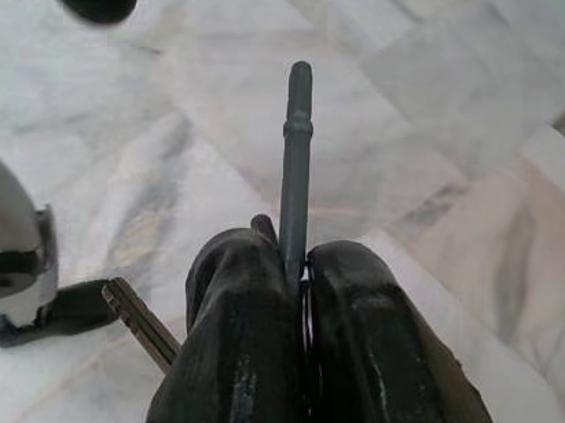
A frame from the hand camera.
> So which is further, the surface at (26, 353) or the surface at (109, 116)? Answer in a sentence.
Of the pair the surface at (26, 353) and the surface at (109, 116), the one farther out is the surface at (109, 116).
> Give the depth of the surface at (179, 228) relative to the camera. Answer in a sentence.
Relative to the camera, the surface at (179, 228) sits at a depth of 86.3 cm.
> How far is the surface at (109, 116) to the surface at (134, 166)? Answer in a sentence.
Taking depth into account, the surface at (109, 116) and the surface at (134, 166) are 10.1 cm apart.
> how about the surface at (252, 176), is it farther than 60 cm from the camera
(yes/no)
Yes.
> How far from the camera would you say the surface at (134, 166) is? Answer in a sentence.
The distance from the camera to the surface at (134, 166) is 89.6 cm.
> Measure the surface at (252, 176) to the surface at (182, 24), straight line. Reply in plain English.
Straight-line distance, the surface at (252, 176) to the surface at (182, 24): 33.2 cm.
